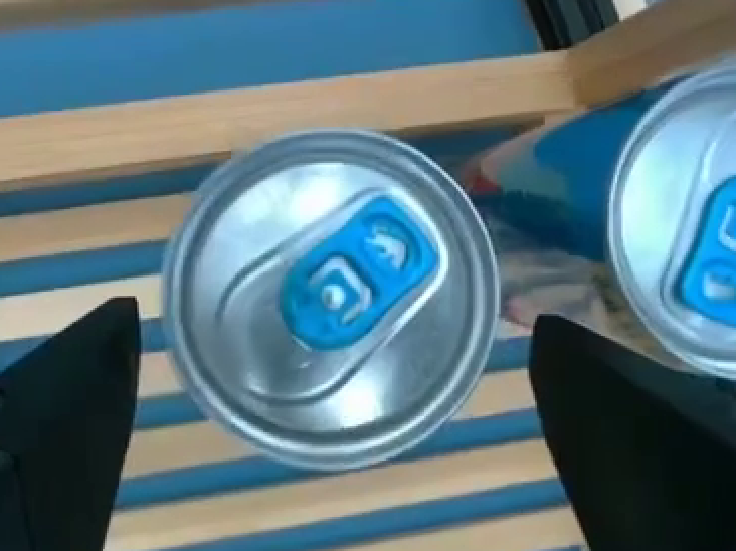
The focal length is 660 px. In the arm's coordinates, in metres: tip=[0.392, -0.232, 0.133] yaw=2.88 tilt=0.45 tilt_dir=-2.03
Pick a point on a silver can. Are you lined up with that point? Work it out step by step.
Silver can: at (330, 272)
Where the gripper would land: (348, 345)
Error right in the picture ≈ -0.004 m
Error up in the picture ≈ 0.012 m
Picture right, in the arm's axes = (cos(yaw), sin(yaw)) = (cos(2.88), sin(2.88)) = (-0.966, 0.259)
Picture up, in the arm's axes = (-sin(yaw), cos(yaw)) = (-0.259, -0.966)
Move = error right * picture right + error up * picture up = -0.004 * (-0.966, 0.259) + 0.012 * (-0.259, -0.966) = (0.001, -0.013) m
Goal = tip + move = (0.392, -0.232) + (0.001, -0.013) = (0.393, -0.245) m
Length of the move = sqrt(0.001^2 + (-0.013)^2) = 0.013 m
Lined up (within 0.02 m)? 0.013 < 0.02, so yes
